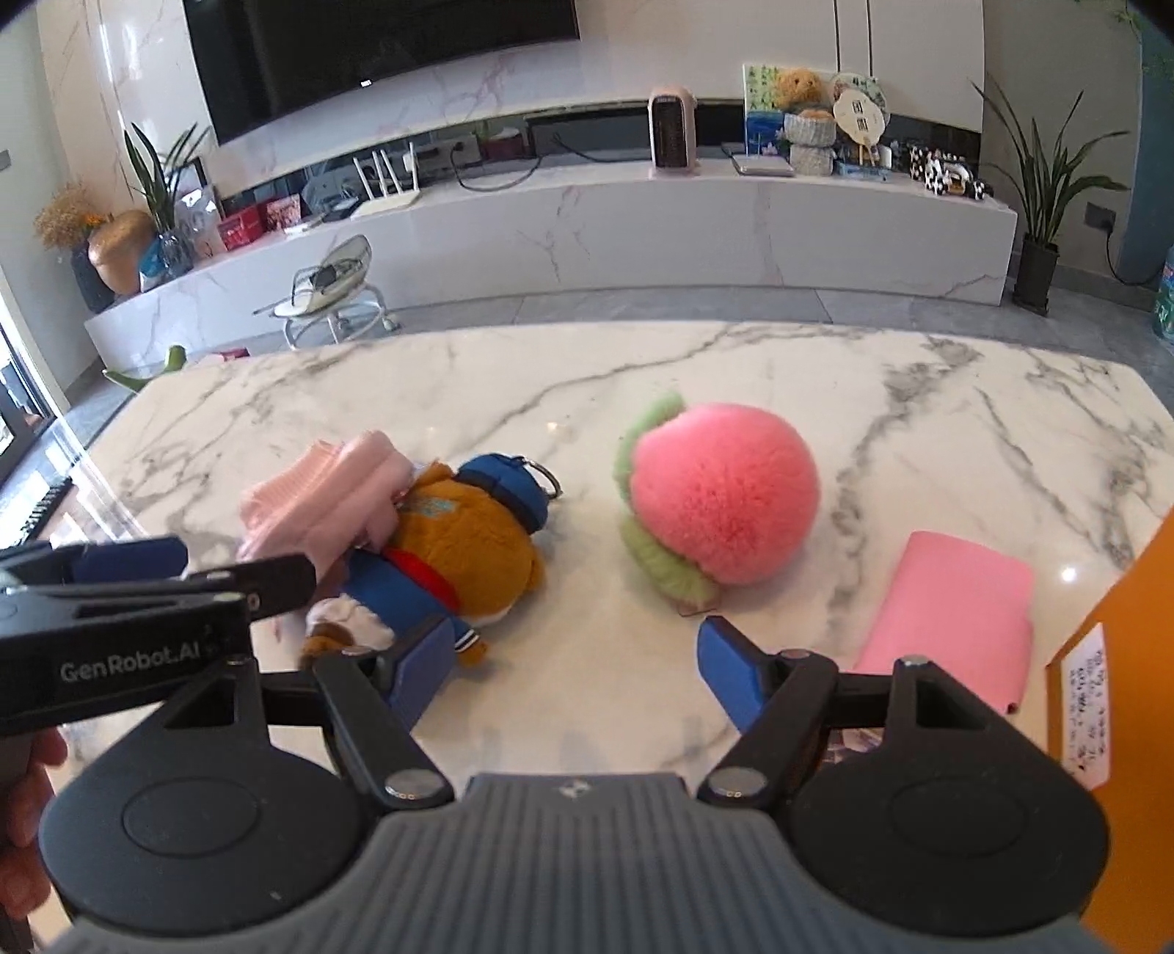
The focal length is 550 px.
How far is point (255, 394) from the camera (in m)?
0.457
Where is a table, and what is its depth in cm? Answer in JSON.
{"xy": [514, 390], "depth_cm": 38.8}
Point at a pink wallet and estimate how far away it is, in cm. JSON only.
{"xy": [954, 617], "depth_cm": 19.3}
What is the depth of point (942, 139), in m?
1.116
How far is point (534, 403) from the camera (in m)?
0.373
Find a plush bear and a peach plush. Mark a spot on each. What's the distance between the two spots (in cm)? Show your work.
Plush bear: at (448, 558), depth ~ 21.9 cm
Peach plush: at (723, 507), depth ~ 20.9 cm
Gap in the image plane ~ 11.1 cm
Depth gap = 21.9 - 20.9 = 1.0 cm
Distance = sqrt(gap in the image plane**2 + depth gap**2) = sqrt(11.1**2 + 1.0**2) = 11.1 cm
